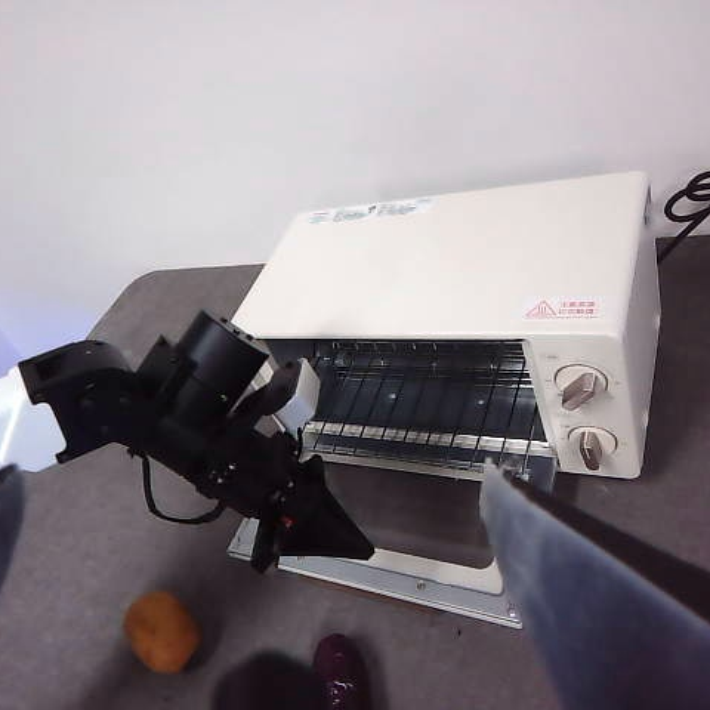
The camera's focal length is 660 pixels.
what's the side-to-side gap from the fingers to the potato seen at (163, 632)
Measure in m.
left by 0.011 m
